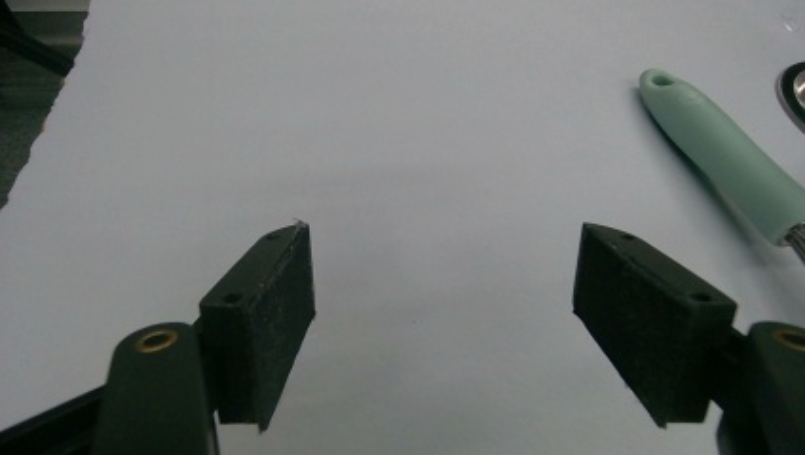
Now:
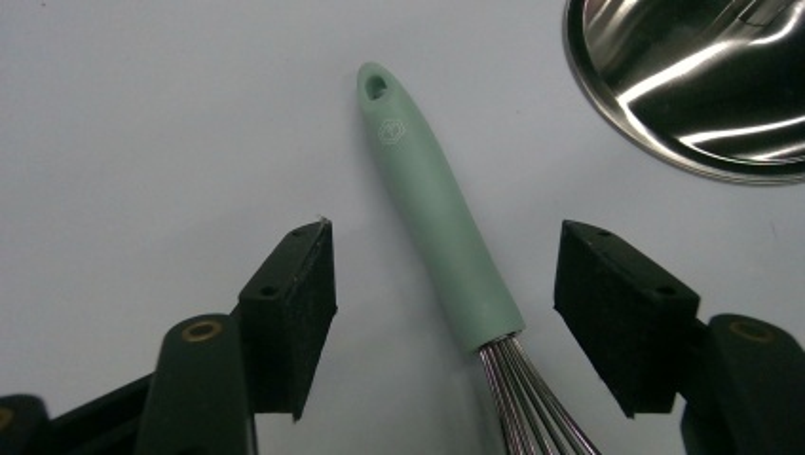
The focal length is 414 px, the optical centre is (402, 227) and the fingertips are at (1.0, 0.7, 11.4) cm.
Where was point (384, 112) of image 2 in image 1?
[677, 91]
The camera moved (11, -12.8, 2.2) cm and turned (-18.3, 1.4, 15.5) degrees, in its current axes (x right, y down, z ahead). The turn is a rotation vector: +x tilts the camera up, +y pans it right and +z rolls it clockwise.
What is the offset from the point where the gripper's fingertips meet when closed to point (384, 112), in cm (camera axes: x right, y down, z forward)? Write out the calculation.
Match in image 1: (677, 91)
Lens distortion: small
With the camera's turn undone = (677, 91) rotated by (18.3, -1.4, -15.5) degrees = (645, -162)
Parallax in y = -162 - 112 = -274 px
Pixels from centre = -162 - 227 = -389 px
Depth = (focal length * move down - pixels from centre * move ahead) / parallax = (414 * (-12.8) - (-389) * 2.2) / (-274) = (-5299.2 - (-855.8)) / (-274) = -4443.4 / (-274) = 16.2 cm
Right of the camera = (x - centre x) * depth / focal length = (384 - 402) * 16.2 / 414 = -0.7 cm
Down from the camera = (y - centre y) * depth / focal length = (112 - 227) * 16.2 / 414 = -4.5 cm
From the fingertips = (right, down, depth) - fingertips = (-0.7, -4.5, 16.2) - (1.0, 0.7, 11.4) = (-1.7, -5.2, 4.8) cm
Between the fingers? no
